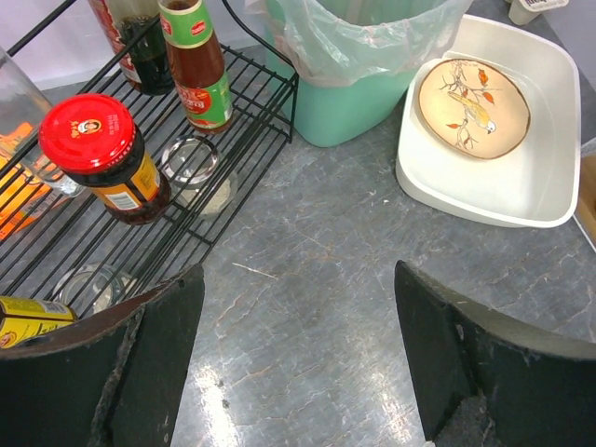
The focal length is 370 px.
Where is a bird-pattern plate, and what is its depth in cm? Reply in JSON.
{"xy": [472, 106], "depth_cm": 64.1}
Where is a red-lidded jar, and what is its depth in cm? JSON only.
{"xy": [89, 134], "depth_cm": 26.5}
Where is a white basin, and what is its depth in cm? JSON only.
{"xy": [524, 188], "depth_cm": 60.9}
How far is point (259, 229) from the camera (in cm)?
54.5
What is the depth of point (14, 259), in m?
0.492
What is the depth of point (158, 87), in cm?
42.3
